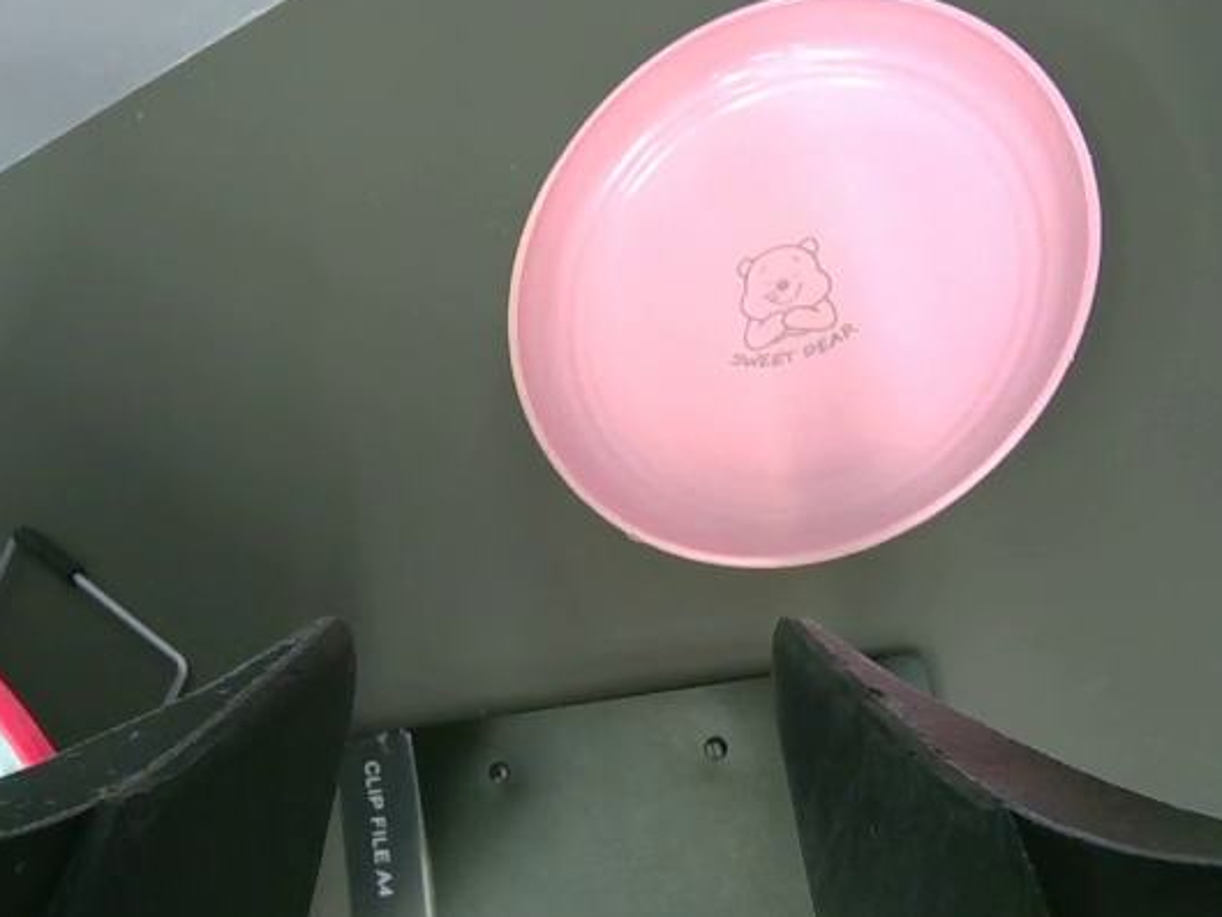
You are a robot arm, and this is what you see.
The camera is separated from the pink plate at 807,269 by 31.7 cm.
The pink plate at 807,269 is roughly 19.6 cm across.
